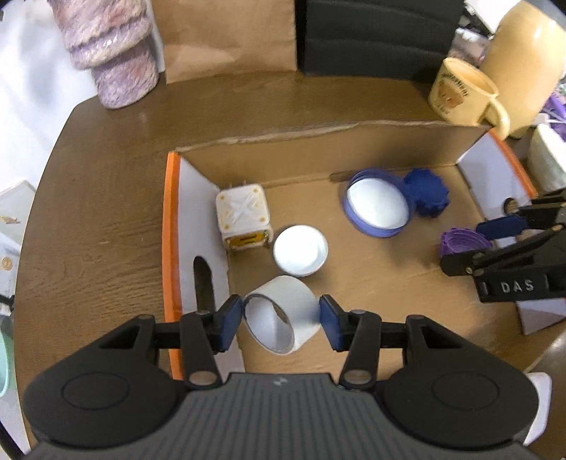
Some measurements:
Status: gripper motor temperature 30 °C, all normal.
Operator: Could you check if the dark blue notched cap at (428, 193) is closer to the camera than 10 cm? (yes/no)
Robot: No.
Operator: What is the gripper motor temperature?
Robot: The gripper motor temperature is 30 °C.
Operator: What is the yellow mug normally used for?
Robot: Drinking hot drinks
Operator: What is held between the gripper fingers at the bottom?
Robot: It's a white, hollow cylindrical piece, like a cap or short tube.
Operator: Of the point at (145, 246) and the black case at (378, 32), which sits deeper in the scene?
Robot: The black case at (378, 32).
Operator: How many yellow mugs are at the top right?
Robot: One
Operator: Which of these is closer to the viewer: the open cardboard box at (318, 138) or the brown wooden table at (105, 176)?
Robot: The open cardboard box.
